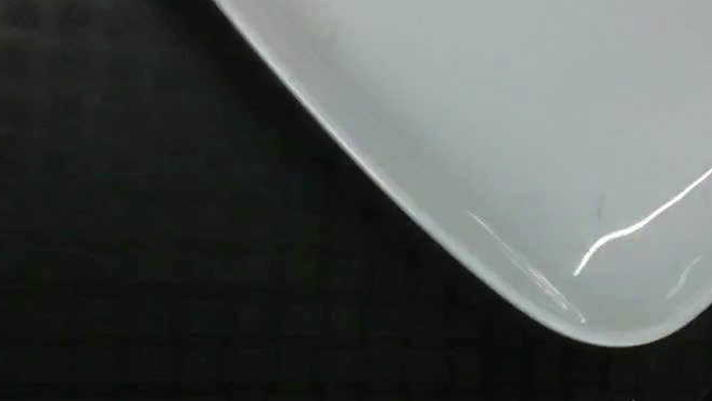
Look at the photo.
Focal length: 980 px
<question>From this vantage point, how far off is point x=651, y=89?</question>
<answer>10.1 inches or so.</answer>
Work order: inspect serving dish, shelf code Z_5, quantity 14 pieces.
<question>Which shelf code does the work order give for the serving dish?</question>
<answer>The work order gives the shelf code Z_5.</answer>
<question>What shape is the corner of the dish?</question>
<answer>Rounded</answer>
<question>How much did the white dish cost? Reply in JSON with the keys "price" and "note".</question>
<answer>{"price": null, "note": "The photo can't show what the dish cost."}</answer>
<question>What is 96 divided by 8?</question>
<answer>Twelve</answer>
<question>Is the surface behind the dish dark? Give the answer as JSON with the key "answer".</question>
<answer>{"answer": "yes"}</answer>
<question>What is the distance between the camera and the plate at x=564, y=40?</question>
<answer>9.8 inches.</answer>
